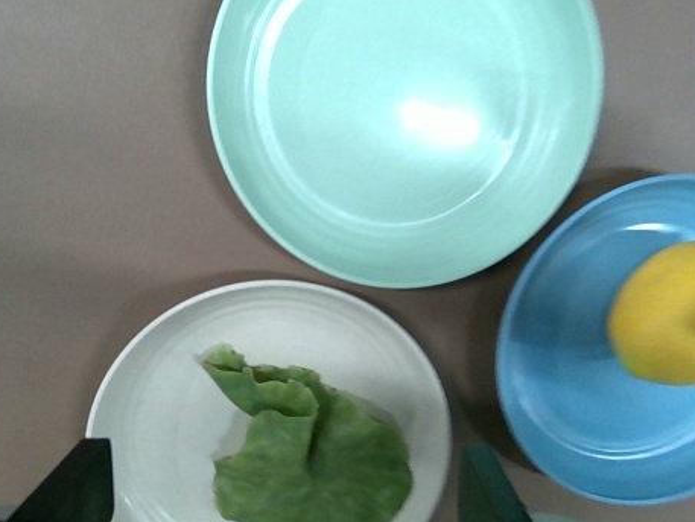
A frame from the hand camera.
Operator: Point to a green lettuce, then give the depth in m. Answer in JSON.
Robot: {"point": [312, 463], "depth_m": 0.332}
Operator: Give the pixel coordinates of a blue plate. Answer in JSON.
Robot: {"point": [578, 379]}
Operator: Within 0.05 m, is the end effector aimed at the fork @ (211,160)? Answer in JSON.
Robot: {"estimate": null}
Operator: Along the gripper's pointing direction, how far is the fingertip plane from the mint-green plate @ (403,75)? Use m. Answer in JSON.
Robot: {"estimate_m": 0.154}
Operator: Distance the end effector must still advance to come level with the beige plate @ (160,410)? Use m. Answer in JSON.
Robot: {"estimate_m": 0.159}
